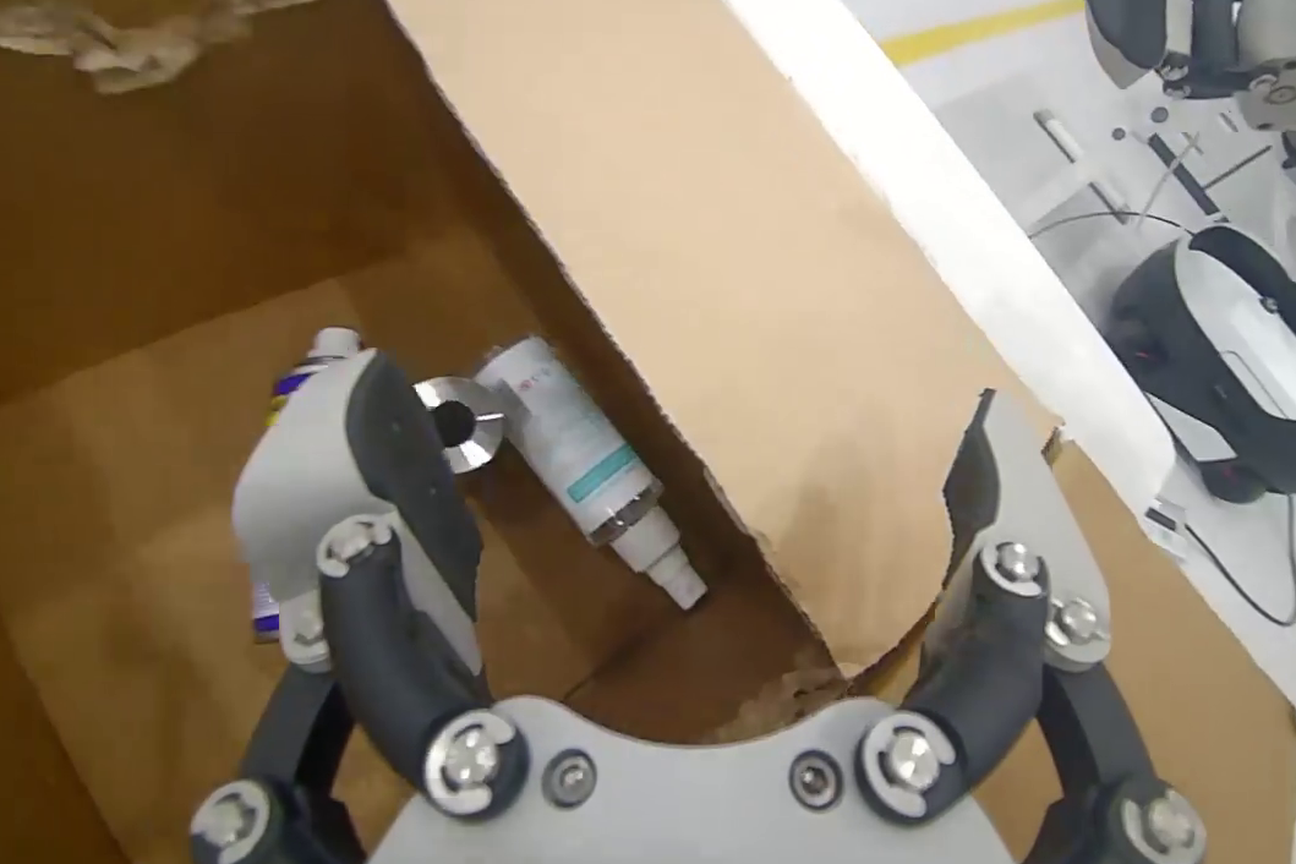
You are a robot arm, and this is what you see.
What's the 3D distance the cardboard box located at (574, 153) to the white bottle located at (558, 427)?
12.6 cm
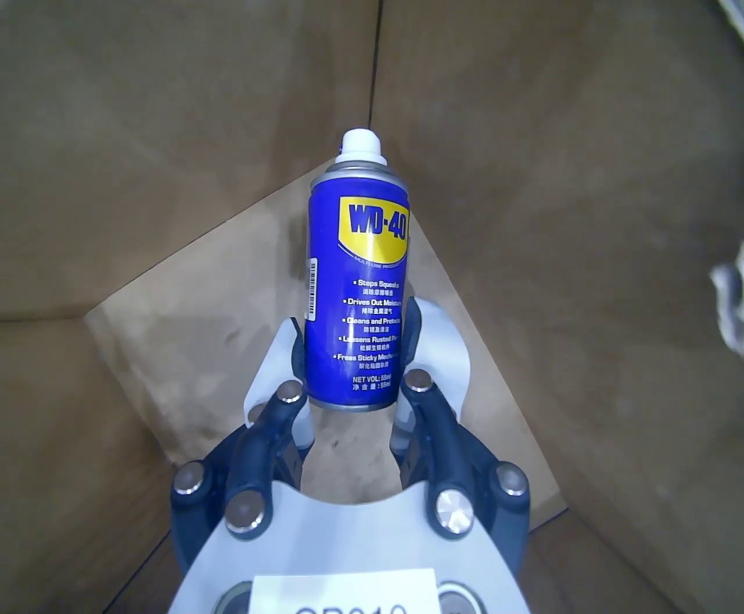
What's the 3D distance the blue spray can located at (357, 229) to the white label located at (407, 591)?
9.3 cm
